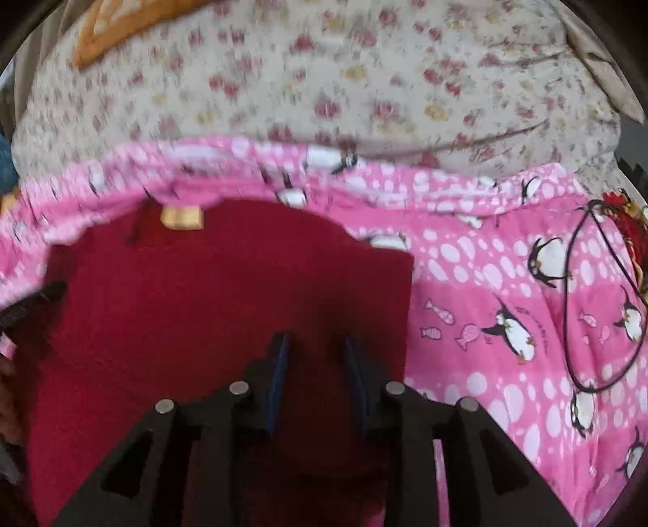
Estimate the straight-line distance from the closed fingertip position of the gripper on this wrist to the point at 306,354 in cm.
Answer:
1.0

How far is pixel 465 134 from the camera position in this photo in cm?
19.7

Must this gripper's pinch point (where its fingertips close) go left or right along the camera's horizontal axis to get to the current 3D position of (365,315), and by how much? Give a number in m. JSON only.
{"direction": "right", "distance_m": 0.028}

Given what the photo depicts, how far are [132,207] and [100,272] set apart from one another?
0.097 m

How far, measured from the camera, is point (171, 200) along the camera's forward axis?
0.240 m

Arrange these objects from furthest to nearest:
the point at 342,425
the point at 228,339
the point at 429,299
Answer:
1. the point at 429,299
2. the point at 228,339
3. the point at 342,425

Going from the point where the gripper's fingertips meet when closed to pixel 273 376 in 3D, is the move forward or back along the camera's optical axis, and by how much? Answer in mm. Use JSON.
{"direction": "back", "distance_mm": 43}

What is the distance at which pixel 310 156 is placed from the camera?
0.715 ft

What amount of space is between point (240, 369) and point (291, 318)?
0.132 ft

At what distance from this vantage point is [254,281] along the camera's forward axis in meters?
0.155

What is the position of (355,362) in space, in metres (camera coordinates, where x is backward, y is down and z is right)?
(-0.096, 0.035, 0.017)

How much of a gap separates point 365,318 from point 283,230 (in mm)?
90

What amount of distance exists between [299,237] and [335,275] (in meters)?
0.043

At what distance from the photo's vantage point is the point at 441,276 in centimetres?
16.8

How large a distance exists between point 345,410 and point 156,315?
13.0cm

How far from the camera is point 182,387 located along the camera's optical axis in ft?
0.362

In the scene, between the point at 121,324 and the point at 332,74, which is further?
the point at 332,74

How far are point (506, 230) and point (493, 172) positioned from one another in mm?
72

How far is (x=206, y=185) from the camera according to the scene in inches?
9.34

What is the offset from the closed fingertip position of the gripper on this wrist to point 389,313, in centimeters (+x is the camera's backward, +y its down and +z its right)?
(-0.6, -1.6, 4.2)

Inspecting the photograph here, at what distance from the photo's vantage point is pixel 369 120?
0.685 feet

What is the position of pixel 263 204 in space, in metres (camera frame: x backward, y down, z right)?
(-0.200, -0.061, -0.042)

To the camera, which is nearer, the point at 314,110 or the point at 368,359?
the point at 368,359

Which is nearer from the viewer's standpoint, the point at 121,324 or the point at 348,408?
the point at 348,408

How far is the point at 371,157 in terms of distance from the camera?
218 mm

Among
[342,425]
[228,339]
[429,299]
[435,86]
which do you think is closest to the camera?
[342,425]

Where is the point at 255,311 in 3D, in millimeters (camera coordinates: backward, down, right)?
(-141, 21, -33)
